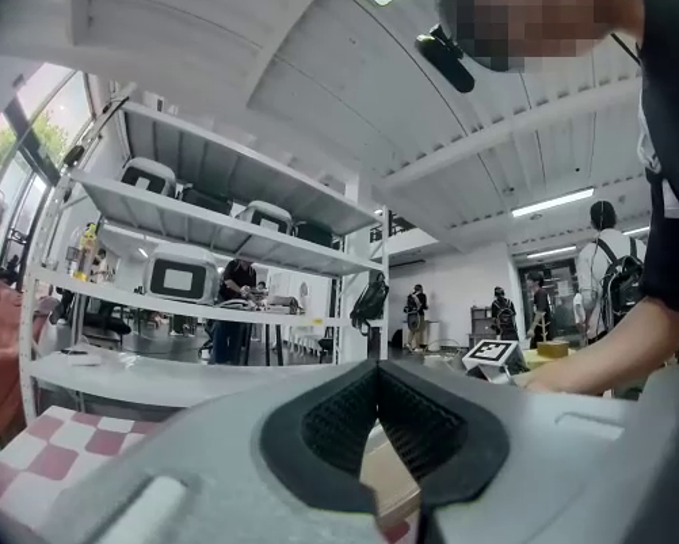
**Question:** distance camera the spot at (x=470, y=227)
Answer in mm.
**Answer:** Depth: 3049 mm.

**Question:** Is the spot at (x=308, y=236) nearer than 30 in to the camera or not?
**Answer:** no

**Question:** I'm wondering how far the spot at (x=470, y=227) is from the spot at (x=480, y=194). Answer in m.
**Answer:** Close to 0.889 m.

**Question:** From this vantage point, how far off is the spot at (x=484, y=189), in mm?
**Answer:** About 2164 mm.

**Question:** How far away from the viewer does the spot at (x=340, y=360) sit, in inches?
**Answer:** Roughly 67.3 in.

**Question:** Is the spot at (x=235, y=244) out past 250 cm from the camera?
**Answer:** no

